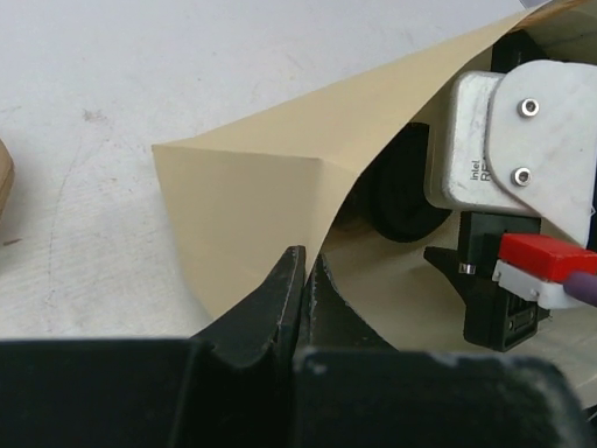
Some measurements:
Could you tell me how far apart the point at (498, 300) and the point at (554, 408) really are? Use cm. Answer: Around 16.3 centimetres.
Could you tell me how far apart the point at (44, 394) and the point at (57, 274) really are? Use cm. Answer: Around 37.3 centimetres.
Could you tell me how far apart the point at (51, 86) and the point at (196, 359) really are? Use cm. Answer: Around 45.9 centimetres.
